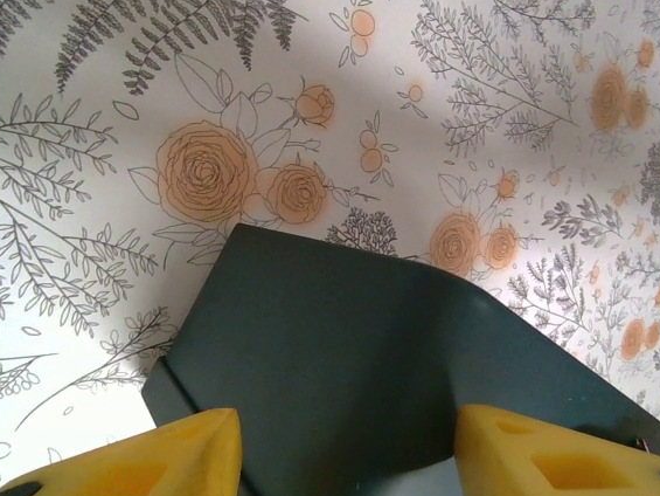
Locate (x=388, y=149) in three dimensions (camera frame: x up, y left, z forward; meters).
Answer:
(0.049, -0.029, 0.226)

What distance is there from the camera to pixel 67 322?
6.49 inches

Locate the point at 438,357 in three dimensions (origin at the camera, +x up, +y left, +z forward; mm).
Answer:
(-23, -23, 97)

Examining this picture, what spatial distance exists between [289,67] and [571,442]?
17.2 centimetres

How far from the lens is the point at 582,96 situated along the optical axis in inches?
11.90

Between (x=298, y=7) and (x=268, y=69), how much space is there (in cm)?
2.9

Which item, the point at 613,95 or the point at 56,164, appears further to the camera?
the point at 613,95

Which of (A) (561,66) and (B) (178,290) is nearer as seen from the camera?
(B) (178,290)

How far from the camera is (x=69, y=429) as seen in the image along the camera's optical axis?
0.560 ft

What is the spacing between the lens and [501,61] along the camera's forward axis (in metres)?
0.26

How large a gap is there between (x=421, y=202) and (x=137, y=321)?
0.491ft

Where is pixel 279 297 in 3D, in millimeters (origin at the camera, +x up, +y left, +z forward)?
(-16, 16, 146)

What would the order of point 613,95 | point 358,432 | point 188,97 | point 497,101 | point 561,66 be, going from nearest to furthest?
1. point 358,432
2. point 188,97
3. point 497,101
4. point 561,66
5. point 613,95

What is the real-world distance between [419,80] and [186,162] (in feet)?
0.41

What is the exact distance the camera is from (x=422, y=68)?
22.9 cm

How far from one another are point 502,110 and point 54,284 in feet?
0.79

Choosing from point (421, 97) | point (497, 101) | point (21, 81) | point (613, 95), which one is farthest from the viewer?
point (613, 95)

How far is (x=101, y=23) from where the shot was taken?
6.15 inches

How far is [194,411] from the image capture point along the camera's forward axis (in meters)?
0.15

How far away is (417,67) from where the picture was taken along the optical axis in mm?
227

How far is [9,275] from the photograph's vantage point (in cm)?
15.4

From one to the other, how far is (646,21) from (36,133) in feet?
1.29

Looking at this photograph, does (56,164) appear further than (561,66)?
No
